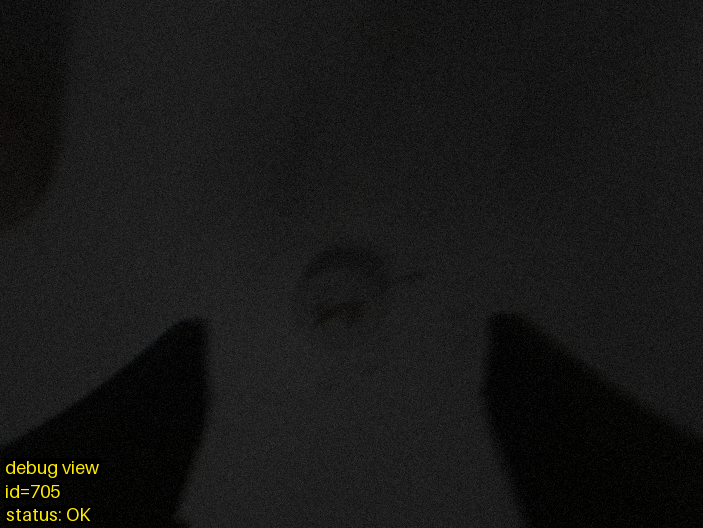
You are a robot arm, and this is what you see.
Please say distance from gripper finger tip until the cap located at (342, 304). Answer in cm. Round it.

5 centimetres

